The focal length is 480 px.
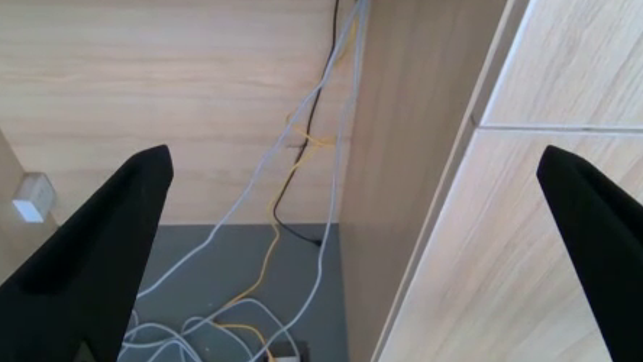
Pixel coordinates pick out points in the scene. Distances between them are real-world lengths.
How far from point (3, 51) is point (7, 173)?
27.7cm

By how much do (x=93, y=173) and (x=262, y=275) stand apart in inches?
17.87

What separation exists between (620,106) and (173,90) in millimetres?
779

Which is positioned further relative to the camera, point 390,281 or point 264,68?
point 264,68

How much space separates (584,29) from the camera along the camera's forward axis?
1.087ft

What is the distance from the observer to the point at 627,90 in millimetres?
374

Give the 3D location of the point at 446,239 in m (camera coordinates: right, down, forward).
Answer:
(0.133, 0.063, 0.517)

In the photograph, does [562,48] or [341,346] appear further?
[341,346]

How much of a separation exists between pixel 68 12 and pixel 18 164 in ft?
1.339

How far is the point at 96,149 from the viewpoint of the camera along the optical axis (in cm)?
106.0

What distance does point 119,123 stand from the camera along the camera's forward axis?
100.9cm

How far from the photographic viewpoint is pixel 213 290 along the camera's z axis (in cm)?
114.9

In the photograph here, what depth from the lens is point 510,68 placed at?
0.353m

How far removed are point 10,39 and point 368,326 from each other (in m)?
0.798

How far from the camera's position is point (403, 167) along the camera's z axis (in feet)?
1.986

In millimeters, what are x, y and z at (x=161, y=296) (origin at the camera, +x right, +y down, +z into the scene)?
(-369, 269, 1138)

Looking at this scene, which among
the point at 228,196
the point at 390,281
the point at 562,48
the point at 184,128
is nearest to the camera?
the point at 562,48

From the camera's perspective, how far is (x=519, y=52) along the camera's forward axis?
1.126 ft

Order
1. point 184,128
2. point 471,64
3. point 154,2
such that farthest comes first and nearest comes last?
point 184,128 → point 154,2 → point 471,64

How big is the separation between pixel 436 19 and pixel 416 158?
151mm

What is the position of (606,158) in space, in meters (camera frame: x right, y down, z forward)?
(0.250, -0.019, 0.430)

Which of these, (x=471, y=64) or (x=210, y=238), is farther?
(x=210, y=238)

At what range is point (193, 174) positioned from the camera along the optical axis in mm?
1128
